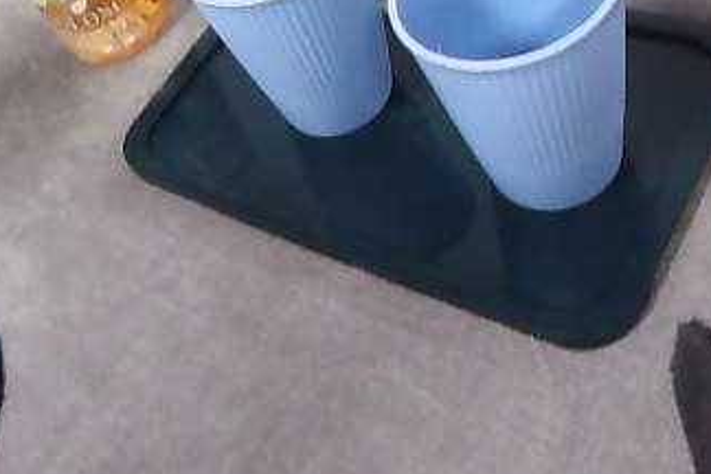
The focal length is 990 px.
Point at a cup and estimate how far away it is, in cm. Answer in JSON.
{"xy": [508, 12], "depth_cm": 39.9}
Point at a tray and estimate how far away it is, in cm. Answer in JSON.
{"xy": [391, 198], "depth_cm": 43.4}
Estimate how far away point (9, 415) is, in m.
0.430
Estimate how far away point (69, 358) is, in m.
0.439
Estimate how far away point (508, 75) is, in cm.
32.4
